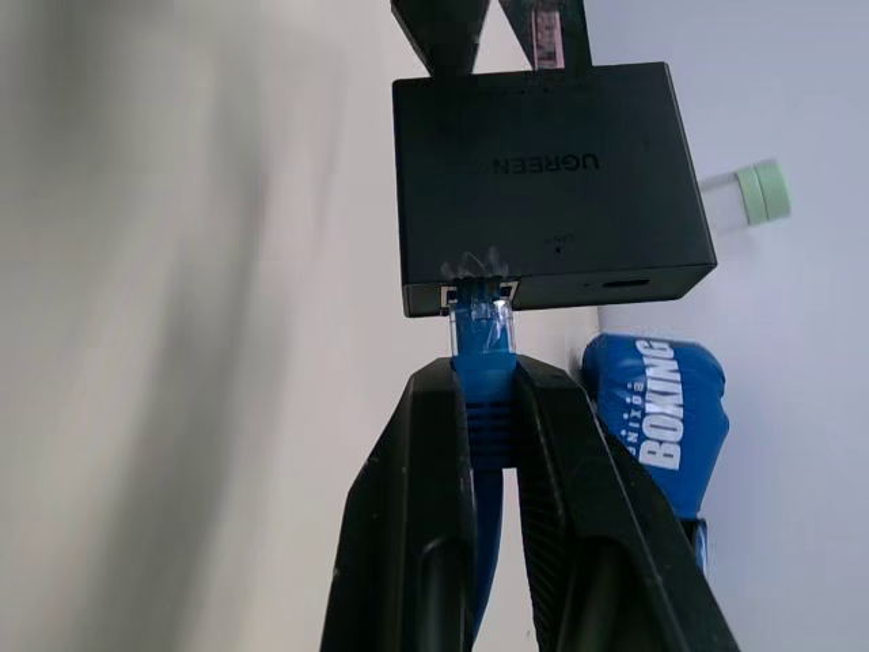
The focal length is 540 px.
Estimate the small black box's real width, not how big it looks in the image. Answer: approximately 0.059 meters
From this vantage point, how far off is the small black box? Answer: approximately 0.104 meters
